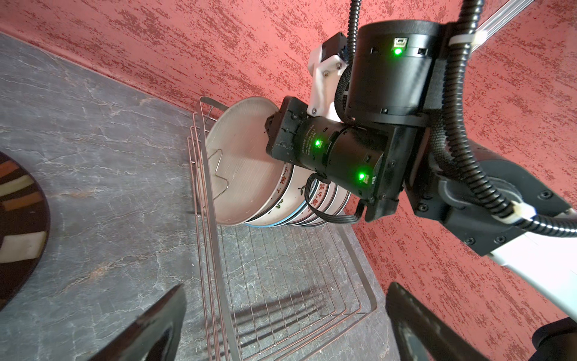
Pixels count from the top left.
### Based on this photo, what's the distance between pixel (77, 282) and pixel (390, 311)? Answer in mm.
Looks like 302 mm.

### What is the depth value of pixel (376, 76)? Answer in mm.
Looks like 134 mm.

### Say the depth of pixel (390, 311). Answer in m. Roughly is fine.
About 0.09 m from the camera.

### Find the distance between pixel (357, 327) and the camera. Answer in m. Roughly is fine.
About 0.48 m from the camera.

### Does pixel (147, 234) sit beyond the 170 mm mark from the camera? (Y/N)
Y

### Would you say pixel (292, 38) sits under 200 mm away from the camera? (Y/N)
N

